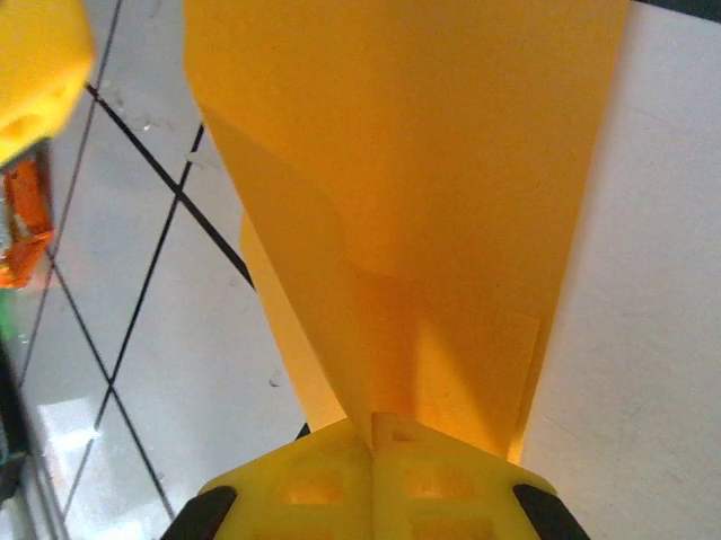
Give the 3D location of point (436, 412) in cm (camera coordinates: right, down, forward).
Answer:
(1.6, 3.1, 9.6)

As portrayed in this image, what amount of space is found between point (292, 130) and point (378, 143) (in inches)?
1.23

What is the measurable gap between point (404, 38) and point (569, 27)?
0.119ft

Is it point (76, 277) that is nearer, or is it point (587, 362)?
point (587, 362)

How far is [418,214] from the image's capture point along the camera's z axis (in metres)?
0.100

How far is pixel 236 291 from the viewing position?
144 millimetres

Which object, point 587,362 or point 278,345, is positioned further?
point 278,345

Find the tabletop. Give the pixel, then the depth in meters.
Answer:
(659, 224), 0.072 meters

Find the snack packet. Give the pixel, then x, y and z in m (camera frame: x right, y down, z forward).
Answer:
[23, 224], at (-0.189, -0.025, 0.247)

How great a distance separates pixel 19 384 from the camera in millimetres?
293

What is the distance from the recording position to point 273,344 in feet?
0.431

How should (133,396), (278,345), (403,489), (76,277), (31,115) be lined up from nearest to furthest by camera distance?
1. (403,489)
2. (31,115)
3. (278,345)
4. (133,396)
5. (76,277)

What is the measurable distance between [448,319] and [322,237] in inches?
1.60

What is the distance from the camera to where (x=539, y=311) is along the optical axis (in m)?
0.084

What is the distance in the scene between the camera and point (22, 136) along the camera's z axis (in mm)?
103

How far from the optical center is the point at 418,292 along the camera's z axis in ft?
0.327

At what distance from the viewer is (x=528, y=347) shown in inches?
3.33

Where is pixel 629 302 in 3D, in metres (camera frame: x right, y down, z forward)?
(0.045, 0.006, 0.075)

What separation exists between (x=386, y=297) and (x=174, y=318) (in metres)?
0.100
